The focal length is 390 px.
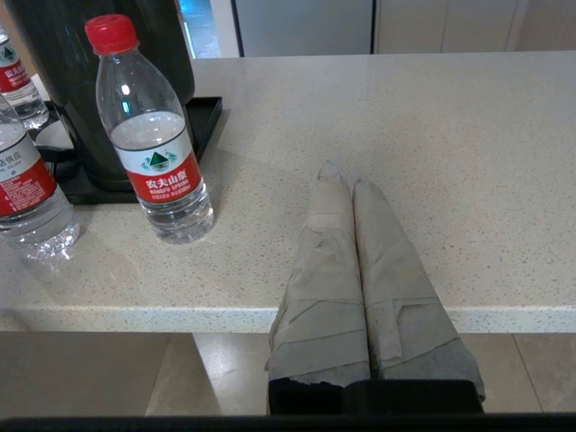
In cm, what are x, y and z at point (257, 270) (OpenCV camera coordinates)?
(-2.8, 5.0, 36.1)

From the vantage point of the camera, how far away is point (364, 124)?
53.3 centimetres

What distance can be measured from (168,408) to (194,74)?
917mm

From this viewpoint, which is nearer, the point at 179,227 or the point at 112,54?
the point at 112,54

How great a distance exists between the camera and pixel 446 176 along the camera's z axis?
0.43 metres

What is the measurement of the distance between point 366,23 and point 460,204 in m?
1.59

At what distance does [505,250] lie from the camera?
34.8 centimetres

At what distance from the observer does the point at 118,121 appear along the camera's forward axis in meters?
0.30

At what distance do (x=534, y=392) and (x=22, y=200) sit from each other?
1292 millimetres

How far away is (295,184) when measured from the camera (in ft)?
1.47

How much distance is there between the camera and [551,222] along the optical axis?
14.53 inches

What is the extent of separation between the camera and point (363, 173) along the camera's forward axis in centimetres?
45.0

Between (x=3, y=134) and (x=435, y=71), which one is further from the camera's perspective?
(x=435, y=71)

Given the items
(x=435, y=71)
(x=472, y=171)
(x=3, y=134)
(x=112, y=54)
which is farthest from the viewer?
(x=435, y=71)

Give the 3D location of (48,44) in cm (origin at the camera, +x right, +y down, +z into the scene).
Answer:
(-21.4, -15.4, 35.9)

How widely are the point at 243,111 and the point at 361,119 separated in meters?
0.18

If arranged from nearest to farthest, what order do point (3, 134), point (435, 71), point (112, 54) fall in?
point (112, 54) → point (3, 134) → point (435, 71)

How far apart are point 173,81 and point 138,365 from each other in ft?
3.00

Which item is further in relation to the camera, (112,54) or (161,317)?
(161,317)

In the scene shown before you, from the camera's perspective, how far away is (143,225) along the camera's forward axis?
16.64 inches

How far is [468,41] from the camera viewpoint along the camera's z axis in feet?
5.96

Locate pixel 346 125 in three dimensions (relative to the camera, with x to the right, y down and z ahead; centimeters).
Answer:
(8.2, -12.7, 53.5)

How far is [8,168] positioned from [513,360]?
4.262 ft
